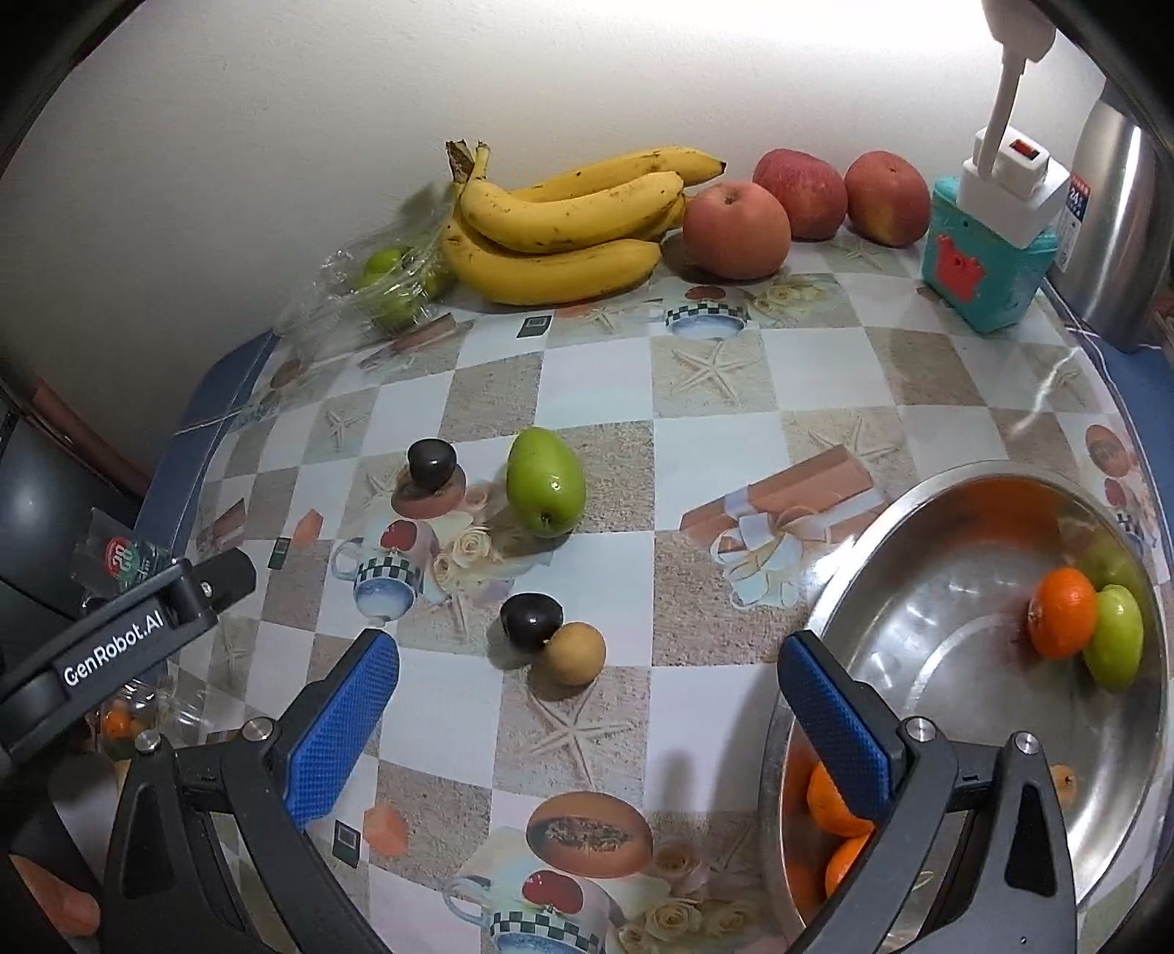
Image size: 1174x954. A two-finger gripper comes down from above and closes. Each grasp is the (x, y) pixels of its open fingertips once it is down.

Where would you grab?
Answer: [[409, 501], [470, 437]]

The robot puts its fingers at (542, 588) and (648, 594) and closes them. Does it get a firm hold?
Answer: No

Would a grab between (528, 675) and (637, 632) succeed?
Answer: Yes

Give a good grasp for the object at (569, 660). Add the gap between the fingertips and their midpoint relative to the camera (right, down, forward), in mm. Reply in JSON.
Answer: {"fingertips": [[558, 708], [607, 605]], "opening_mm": 48, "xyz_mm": [-1, 64, 180]}

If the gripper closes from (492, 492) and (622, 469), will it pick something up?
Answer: Yes

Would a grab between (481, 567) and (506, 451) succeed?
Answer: No

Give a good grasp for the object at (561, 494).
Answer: [[503, 495], [615, 484]]

